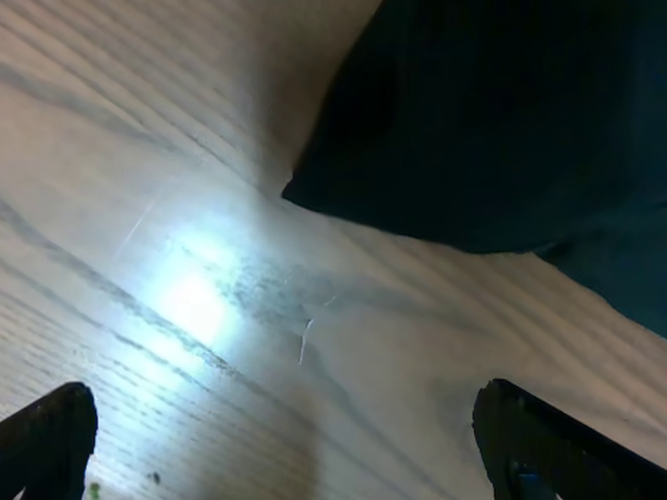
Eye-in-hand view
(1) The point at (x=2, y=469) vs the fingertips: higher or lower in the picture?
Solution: Lower.
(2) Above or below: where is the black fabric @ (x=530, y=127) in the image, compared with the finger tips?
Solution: Above.
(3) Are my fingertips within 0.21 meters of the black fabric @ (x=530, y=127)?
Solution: Yes.
